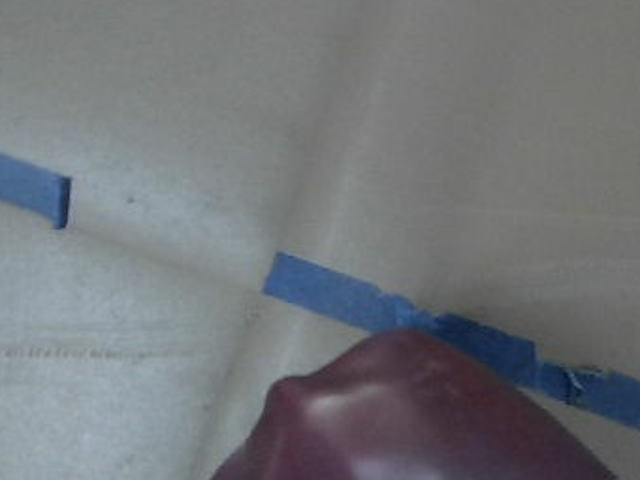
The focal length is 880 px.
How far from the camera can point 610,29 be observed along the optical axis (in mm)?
179

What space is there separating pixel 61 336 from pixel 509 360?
99mm

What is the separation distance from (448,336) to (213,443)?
0.058m

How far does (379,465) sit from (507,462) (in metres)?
0.020

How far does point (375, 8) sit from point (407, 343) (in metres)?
0.074

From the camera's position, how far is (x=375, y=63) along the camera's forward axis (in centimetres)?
18.6

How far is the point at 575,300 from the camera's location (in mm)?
183

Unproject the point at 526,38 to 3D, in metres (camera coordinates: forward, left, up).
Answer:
(0.182, -0.043, 0.042)

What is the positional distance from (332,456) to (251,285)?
2.39 inches

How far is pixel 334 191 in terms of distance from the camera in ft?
0.619

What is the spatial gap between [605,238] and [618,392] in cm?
3.3

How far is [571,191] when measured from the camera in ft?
0.597

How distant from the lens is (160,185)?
194mm

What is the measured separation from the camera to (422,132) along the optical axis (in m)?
0.186

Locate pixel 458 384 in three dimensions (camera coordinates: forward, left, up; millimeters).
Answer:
(146, -23, -24)

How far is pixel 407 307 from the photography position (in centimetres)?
18.8

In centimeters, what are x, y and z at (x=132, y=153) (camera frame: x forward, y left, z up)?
(19.4, 4.1, 1.9)

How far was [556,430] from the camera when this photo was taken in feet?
0.485
